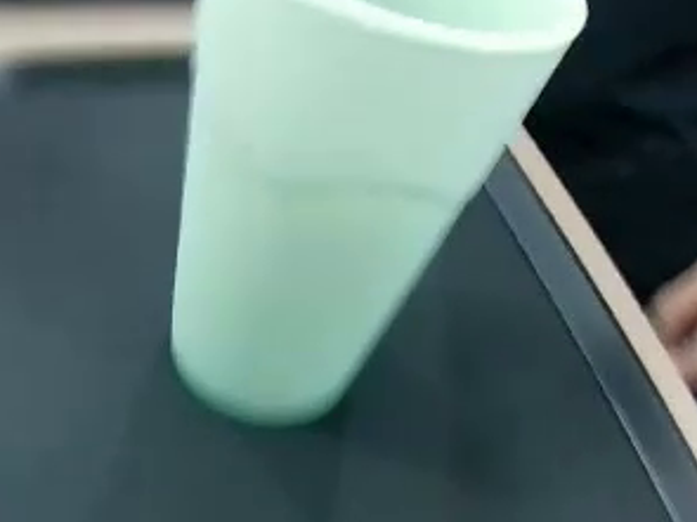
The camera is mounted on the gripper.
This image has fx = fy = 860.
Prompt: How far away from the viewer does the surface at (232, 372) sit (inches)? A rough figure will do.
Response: 11 inches.

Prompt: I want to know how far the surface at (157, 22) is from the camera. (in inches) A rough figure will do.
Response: 17 inches.

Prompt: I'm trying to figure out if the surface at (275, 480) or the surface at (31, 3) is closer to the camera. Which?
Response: The surface at (275, 480).

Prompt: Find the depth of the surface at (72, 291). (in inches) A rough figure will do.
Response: 12 inches.

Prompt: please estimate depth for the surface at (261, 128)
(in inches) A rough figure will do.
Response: 8 inches.

